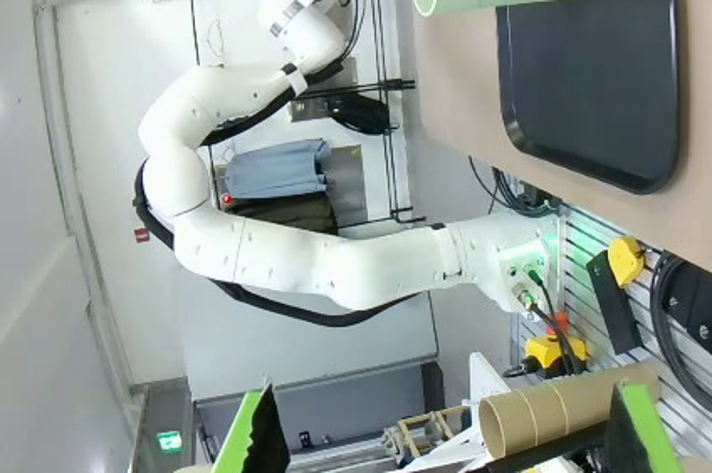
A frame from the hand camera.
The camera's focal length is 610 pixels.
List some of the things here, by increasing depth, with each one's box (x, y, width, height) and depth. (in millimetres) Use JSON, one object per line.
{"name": "brown cardboard tube", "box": [479, 392, 57, 68], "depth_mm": 722}
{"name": "brown cardboard tube", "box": [517, 384, 51, 60], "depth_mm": 738}
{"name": "brown cardboard tube", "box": [547, 364, 115, 69], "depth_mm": 756}
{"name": "green exit sign", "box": [156, 431, 27, 24], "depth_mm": 4103}
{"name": "blue cloth", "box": [225, 139, 106, 61], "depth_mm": 4173}

